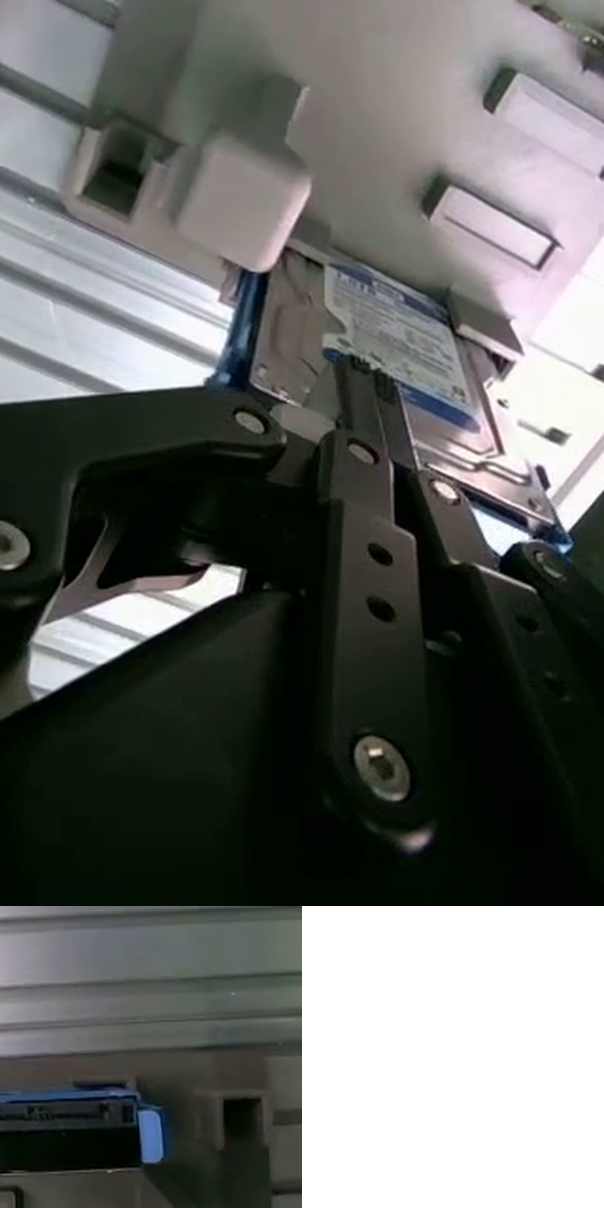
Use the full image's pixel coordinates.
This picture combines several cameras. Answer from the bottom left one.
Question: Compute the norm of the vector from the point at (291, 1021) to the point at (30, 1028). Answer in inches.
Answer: 6.0 in.

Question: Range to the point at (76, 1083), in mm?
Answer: 343 mm.

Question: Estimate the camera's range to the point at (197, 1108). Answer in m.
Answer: 0.351 m.

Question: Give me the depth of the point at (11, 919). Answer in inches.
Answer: 13.7 in.

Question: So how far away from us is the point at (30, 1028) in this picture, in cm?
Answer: 35.0 cm.

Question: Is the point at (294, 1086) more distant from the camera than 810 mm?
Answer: No.

